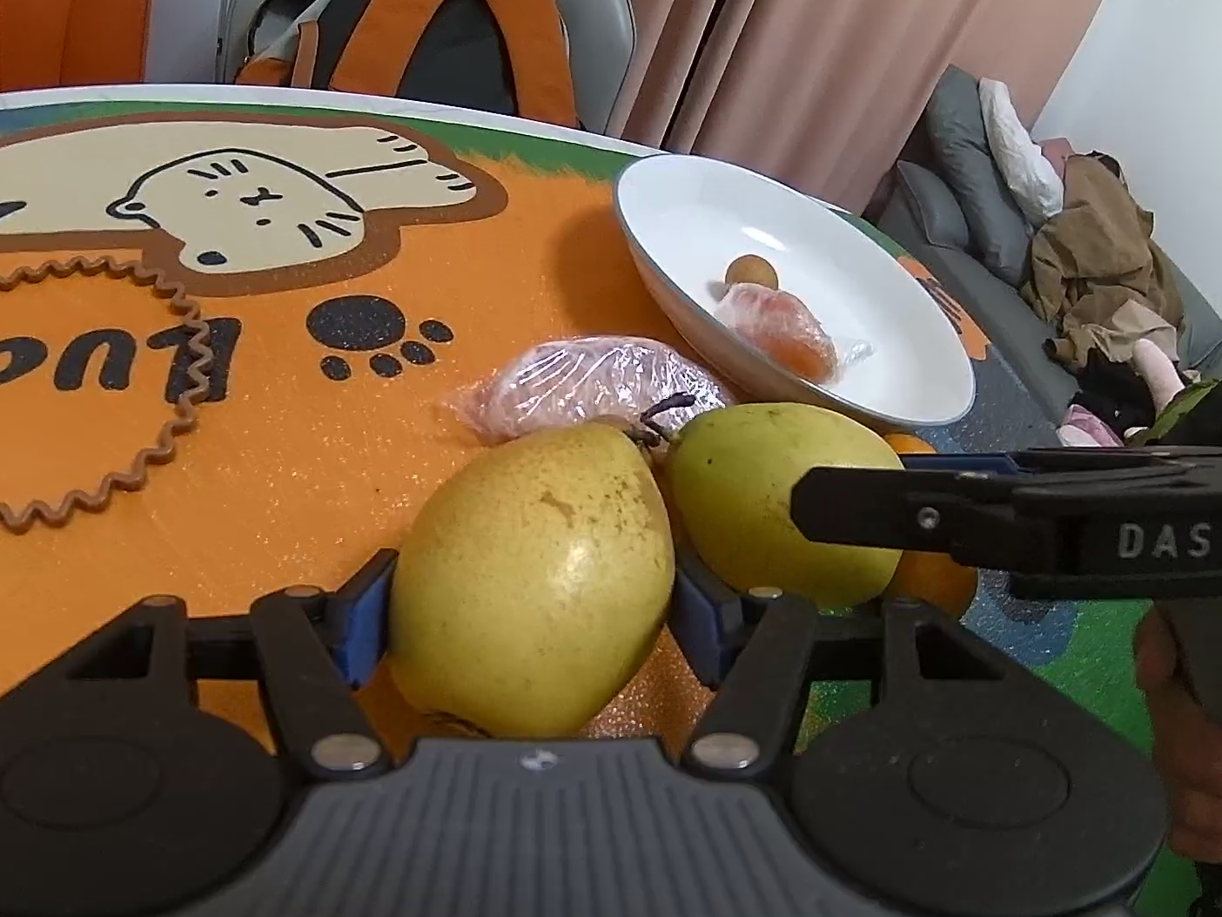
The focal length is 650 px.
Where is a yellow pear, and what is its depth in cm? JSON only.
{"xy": [535, 568], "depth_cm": 11.3}
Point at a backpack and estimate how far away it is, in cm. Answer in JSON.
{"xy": [453, 33], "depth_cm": 58.6}
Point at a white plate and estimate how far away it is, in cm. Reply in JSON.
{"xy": [690, 214], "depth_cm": 33.6}
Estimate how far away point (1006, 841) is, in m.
0.037
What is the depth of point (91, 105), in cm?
30.5
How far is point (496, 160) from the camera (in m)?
0.363
